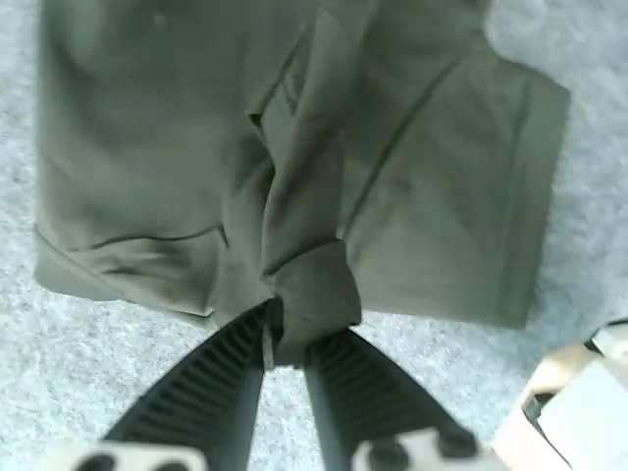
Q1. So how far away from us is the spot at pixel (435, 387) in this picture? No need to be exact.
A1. 239 millimeters.

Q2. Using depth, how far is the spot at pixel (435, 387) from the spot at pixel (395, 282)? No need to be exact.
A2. 78 millimeters.

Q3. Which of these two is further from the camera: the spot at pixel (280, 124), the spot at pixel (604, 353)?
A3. The spot at pixel (604, 353).

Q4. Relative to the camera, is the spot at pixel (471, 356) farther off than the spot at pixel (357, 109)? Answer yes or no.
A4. Yes.

